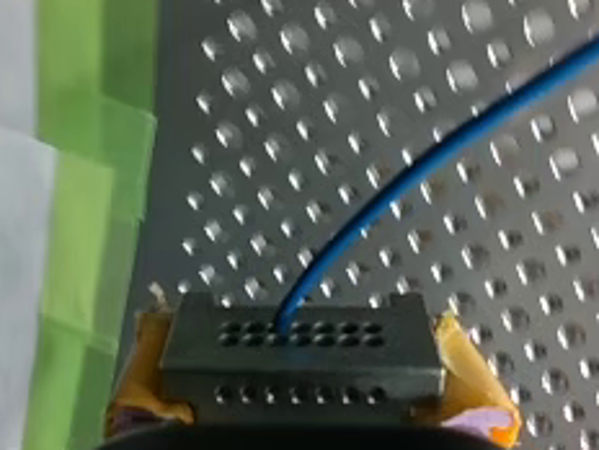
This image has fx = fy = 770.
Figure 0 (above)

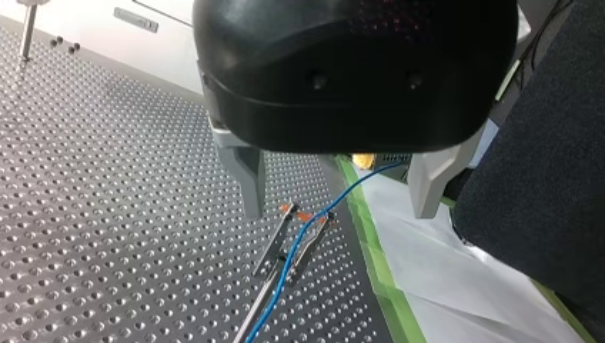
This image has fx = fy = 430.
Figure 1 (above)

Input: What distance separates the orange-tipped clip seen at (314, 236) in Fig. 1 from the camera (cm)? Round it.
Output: About 29 cm
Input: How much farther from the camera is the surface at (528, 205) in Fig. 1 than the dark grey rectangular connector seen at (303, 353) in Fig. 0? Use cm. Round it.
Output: 73 cm
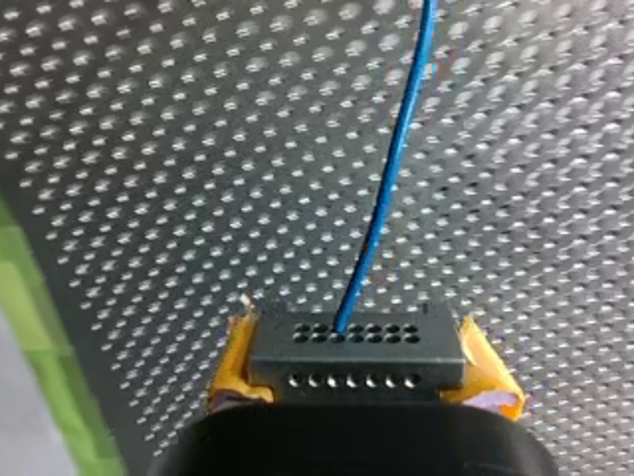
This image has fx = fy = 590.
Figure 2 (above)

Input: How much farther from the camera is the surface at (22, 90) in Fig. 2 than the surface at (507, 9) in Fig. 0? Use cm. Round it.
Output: 12 cm
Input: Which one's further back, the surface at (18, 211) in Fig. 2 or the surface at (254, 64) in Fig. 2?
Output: The surface at (18, 211) in Fig. 2
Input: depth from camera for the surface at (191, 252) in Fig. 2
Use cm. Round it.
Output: About 43 cm
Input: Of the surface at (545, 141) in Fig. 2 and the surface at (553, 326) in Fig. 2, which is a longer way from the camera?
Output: The surface at (553, 326) in Fig. 2
